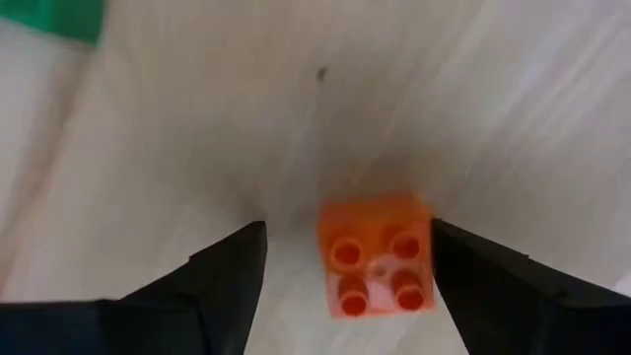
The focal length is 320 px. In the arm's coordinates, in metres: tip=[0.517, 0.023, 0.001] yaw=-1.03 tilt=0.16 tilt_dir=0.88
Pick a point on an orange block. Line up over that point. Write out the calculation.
Orange block: pixel (373, 230)
Where the gripper would land: (347, 232)
Error right in the picture ≈ 0.006 m
Error up in the picture ≈ 0.009 m
Picture right, in the arm's axes = (cos(yaw), sin(yaw)) = (cos(-1.03), sin(-1.03)) = (0.515, -0.857)
Picture up, in the arm's axes = (-sin(yaw), cos(yaw)) = (0.857, 0.515)
Move = error right · picture right + error up · picture up = 0.006 · (0.515, -0.857) + 0.009 · (0.857, 0.515) = (0.011, -0.001) m
Goal = tip + move = (0.517, 0.023) + (0.011, -0.001) = (0.528, 0.022) m
Distance to move = √(0.011² + (-0.001)²) = 0.011 m
Lined up before the move (within 0.02 m)? 0.011 < 0.02, so yes
